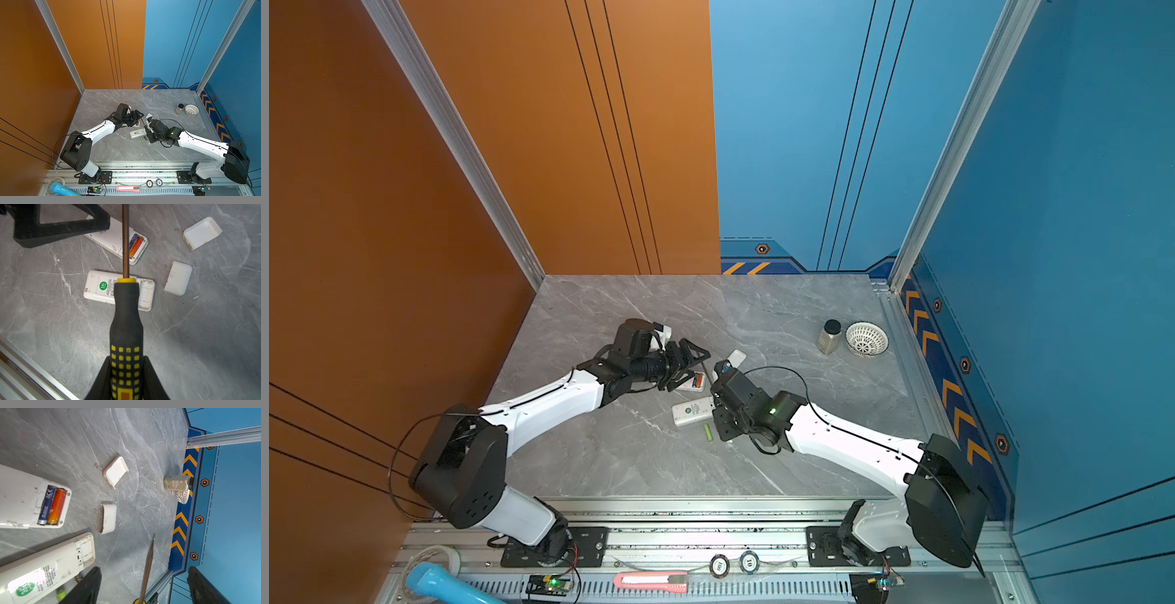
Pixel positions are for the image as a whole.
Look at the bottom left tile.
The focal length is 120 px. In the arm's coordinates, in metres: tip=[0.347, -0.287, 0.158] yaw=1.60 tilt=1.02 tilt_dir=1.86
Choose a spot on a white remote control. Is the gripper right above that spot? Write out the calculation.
White remote control: pixel (15, 502)
Where the gripper would land: (59, 531)
Gap right in the image ≈ -0.038 m
Gap up in the image ≈ 0.049 m
Image right, in the arm's axes = (cos(yaw), sin(yaw)) = (cos(1.60), sin(1.60)) = (-0.029, 1.000)
Image up, in the arm's axes = (-sin(yaw), cos(yaw)) = (-1.000, -0.029)
Move = gap right × image right + gap up × image up = -0.038 × (-0.029, 1.000) + 0.049 × (-1.000, -0.029) = (-0.048, -0.039) m
Target = tip + move = (0.347, -0.287) + (-0.048, -0.039) = (0.299, -0.326) m
Length of the move = √((-0.048)² + (-0.039)²) = 0.062 m
Lined up (within 0.02 m)? 0.062 ≥ 0.02, so no
